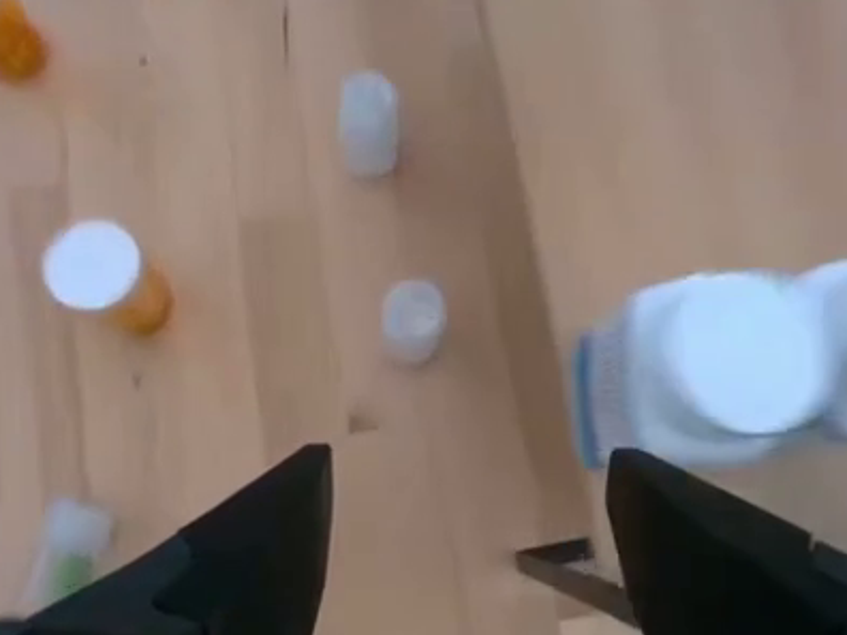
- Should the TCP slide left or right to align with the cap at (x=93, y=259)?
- left
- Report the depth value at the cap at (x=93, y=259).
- approx. 32.6cm
